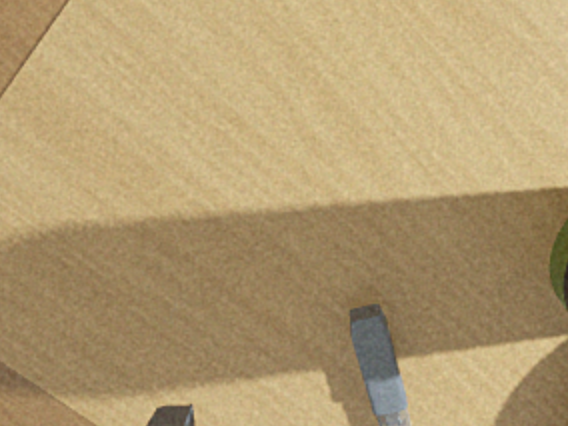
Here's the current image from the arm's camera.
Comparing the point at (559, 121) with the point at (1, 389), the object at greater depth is the point at (1, 389).
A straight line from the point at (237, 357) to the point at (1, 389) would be 4 inches long.
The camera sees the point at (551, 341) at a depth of 9 inches.
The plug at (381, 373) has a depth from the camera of 9 inches.
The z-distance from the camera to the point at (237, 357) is 10 inches.
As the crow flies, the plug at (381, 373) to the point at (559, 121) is 4 inches.
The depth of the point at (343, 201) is 9 inches.
